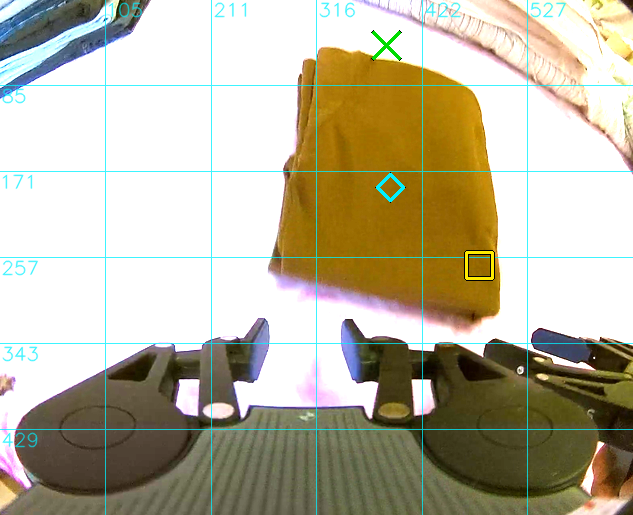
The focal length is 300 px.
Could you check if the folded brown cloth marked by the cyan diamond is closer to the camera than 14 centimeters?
no
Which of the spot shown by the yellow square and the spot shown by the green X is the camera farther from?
the spot shown by the green X
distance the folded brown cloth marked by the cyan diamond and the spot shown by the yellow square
11 centimeters
